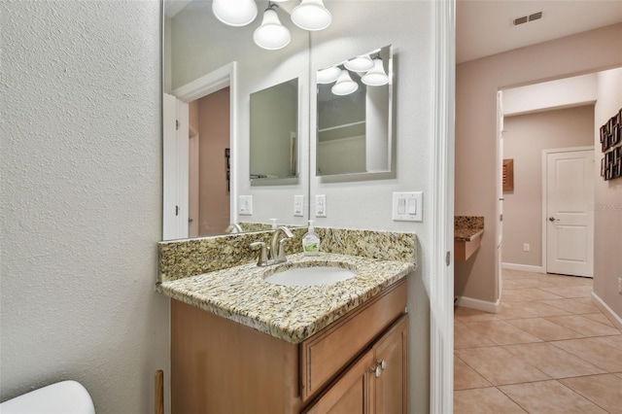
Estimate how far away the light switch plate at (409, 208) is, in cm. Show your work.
Edges: (392, 206), (422, 206)
Actual span ≈ 13.2 cm
Span in pixels = 422 - 392 = 30 px
Focal length ≈ 280 px
Depth = focal length × actual span / span in pixels = 280 × 13.2 / 30 = 123.2 cm
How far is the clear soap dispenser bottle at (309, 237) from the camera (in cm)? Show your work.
Edges: (310, 220), (310, 255)
Actual span ≈ 17.2 cm
Span in pixels = 255 - 220 = 35 px
Depth = focal length × actual span / span in pixels = 280 × 17.2 / 35 = 137.6 cm
